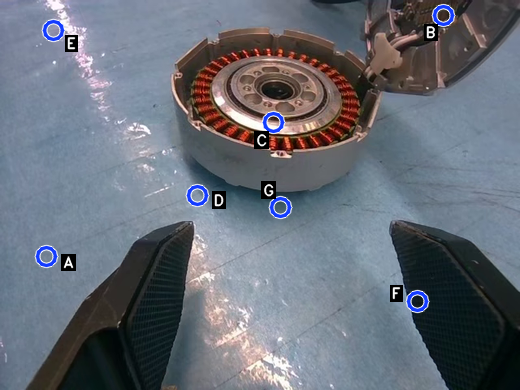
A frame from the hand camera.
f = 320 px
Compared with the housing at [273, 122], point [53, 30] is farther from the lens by 86 millimeters.
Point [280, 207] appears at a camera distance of 148 millimeters.
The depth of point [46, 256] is 130 millimeters.
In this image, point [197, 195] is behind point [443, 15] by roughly 37 millimeters.
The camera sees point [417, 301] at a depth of 88 millimeters.
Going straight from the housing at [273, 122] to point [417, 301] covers 89 millimeters.
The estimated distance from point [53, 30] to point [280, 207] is 215 millimeters.
